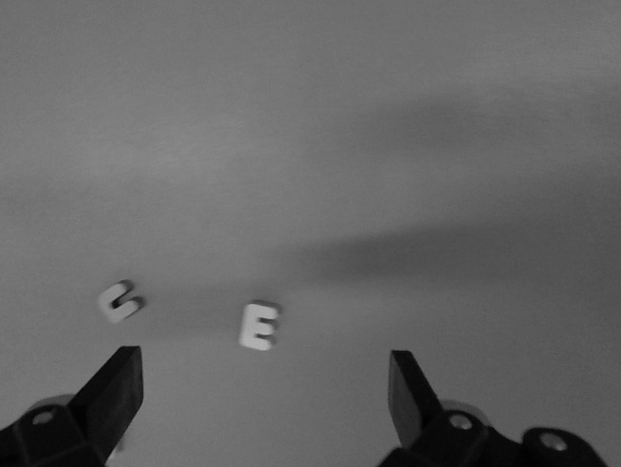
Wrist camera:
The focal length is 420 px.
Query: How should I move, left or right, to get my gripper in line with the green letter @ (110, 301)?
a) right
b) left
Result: b)
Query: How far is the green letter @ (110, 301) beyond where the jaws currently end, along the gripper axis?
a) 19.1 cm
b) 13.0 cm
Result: b)
